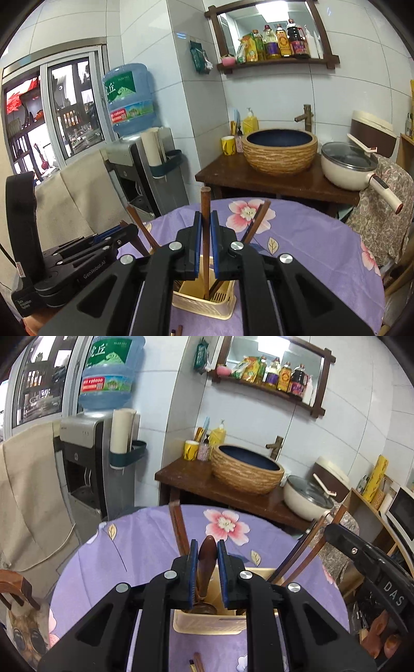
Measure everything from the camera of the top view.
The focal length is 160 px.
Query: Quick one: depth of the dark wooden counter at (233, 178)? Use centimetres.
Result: Roughly 72.8 cm
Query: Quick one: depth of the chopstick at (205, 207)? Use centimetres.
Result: Roughly 12.1 cm
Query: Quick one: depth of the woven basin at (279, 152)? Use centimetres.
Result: Roughly 56.2 cm
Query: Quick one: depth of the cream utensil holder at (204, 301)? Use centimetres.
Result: Roughly 14.8 cm
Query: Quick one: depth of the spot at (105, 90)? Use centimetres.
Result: Roughly 62.6 cm
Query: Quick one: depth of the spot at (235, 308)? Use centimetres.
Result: Roughly 23.3 cm
